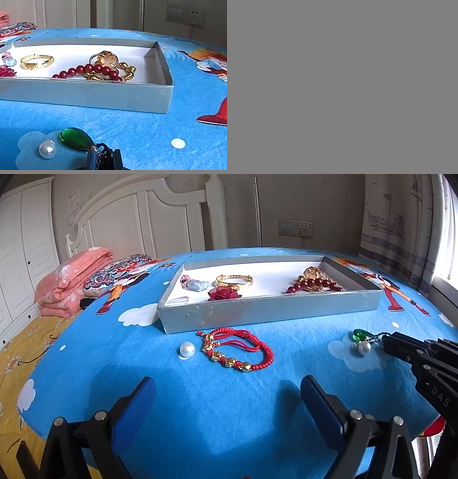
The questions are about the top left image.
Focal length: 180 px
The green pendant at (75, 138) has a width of 1.8cm.
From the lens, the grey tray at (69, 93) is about 18.1cm away.
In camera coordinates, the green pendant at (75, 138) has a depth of 14.4cm.
